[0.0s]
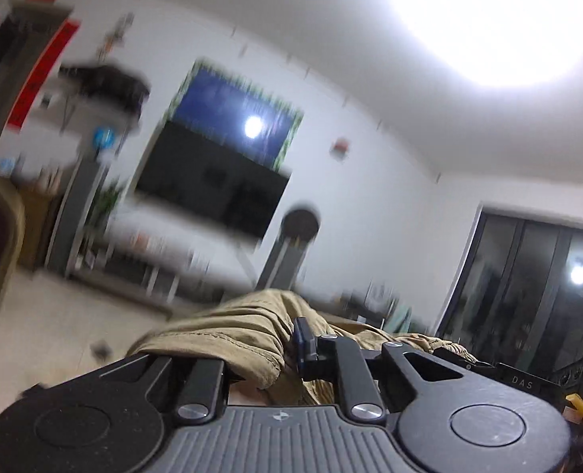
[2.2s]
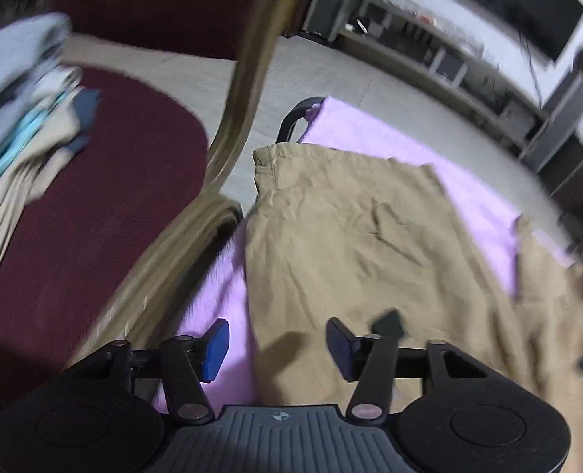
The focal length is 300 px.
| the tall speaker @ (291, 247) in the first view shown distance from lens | 2.7 metres. |
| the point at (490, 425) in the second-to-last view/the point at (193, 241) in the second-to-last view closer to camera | The point at (490, 425) in the second-to-last view. |
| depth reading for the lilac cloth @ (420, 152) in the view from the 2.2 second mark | 0.4 metres. |
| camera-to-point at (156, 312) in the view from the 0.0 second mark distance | 2.2 metres. |
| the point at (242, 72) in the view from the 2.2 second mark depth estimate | 0.2 metres. |
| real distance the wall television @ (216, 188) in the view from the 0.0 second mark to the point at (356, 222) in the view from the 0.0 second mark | 1.4 metres. |
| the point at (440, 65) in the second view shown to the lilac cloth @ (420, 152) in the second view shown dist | 1.7 metres. |
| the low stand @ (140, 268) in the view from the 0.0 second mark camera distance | 2.1 metres. |
